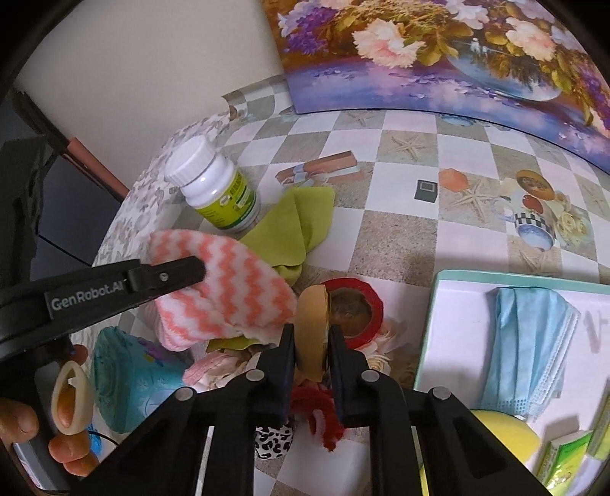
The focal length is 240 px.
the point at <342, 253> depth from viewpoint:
19.2 cm.
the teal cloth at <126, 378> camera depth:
11.7 cm.
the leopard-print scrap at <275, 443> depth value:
13.5 cm.
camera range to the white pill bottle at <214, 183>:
18.2 cm.
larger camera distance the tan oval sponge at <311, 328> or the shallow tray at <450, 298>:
The shallow tray.
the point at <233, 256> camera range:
15.5 cm.
